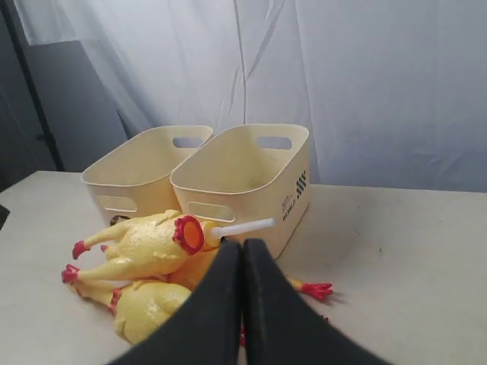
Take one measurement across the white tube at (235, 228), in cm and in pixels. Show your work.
Actual span ≈ 9.1 cm
Edge pixels: (211, 234), (274, 220)
Apparent span = √((274 − 211)² + (234 − 220)²) = 65 px
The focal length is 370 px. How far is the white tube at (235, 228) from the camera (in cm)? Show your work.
Depth = focal length × actual span / apparent span = 370 × 9.1 / 65 = 51.8 cm
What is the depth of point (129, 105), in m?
1.17
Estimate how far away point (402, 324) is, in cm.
44.7
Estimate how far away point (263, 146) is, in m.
0.74
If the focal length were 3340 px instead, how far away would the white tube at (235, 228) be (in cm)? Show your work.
Depth = focal length × actual span / apparent span = 3340 × 9.1 / 65 = 467.6 cm
